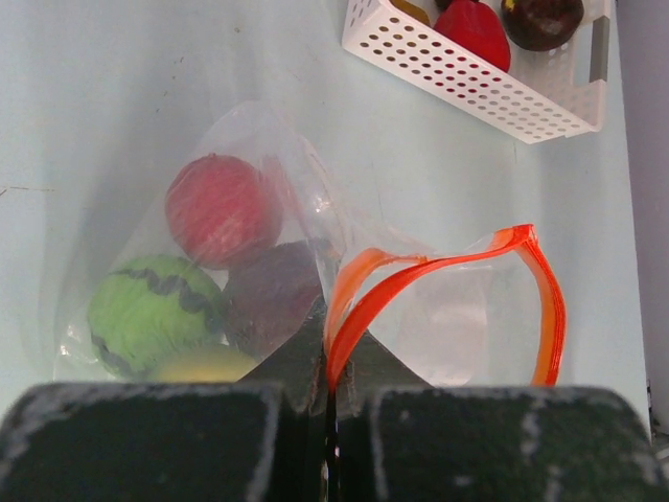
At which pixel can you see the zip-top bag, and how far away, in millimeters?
(259, 131), 375 millimeters

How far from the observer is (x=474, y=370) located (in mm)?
462

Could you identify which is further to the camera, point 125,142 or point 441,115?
point 441,115

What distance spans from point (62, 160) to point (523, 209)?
461 mm

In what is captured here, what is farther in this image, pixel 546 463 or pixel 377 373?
pixel 377 373

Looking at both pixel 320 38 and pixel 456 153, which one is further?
pixel 456 153

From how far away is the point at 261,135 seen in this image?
375 mm

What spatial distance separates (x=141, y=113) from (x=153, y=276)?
0.139 m

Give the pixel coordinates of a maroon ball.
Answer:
(275, 293)

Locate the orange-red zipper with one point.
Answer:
(547, 303)

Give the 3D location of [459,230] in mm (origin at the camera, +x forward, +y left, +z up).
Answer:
(472, -131, 21)

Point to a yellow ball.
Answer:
(202, 364)

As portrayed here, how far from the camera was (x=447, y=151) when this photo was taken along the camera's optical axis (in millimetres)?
475

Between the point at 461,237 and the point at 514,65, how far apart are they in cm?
23.4

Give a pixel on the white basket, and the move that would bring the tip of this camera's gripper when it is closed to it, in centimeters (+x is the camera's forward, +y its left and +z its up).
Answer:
(458,73), offset (26.4, -11.4, 18.3)

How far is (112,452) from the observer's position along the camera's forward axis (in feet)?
0.103

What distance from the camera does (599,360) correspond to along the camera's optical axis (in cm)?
57.0

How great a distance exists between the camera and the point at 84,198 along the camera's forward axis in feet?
1.017

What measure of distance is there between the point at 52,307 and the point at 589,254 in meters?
0.587

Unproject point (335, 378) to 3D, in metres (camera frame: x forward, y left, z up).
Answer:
(0.086, 0.000, -0.024)

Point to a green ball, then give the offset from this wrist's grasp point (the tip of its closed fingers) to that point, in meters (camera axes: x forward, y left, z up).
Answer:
(151, 314), offset (0.105, 0.104, -0.016)

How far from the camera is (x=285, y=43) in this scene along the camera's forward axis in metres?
0.395

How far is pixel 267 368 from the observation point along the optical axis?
88mm
